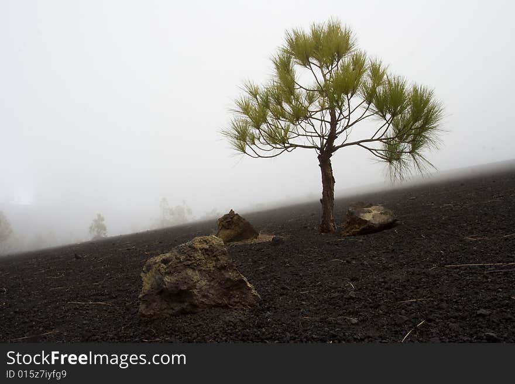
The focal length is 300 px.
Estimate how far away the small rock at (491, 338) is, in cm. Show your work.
Opposite edges: (483, 337), (500, 338)
Real size ≈ 8.0 cm
Apparent size = √((500 − 483)² + (338 − 337)²) = 17 px
Distance = focal length × real size / apparent size = 300 × 8.0 / 17 = 141.2 cm
